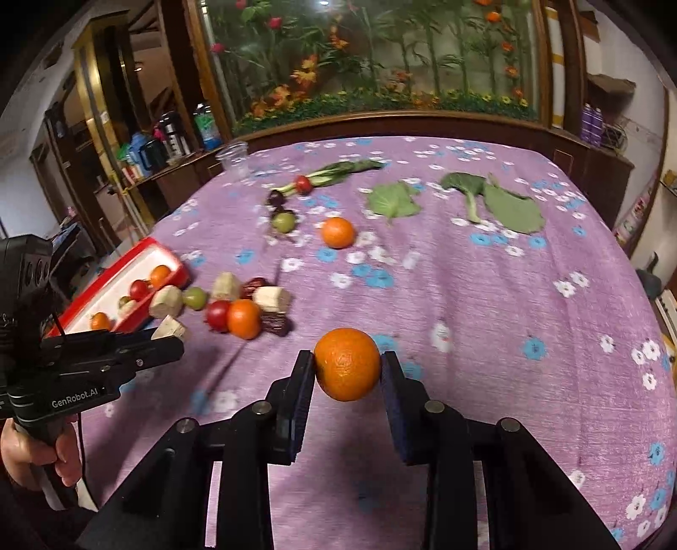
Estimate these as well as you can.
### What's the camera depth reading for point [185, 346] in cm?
22.1 cm.

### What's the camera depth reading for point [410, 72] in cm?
91.5 cm.

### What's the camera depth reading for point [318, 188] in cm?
41.0 cm.

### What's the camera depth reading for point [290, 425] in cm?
7.1 cm.

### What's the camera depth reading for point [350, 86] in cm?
103.0 cm.

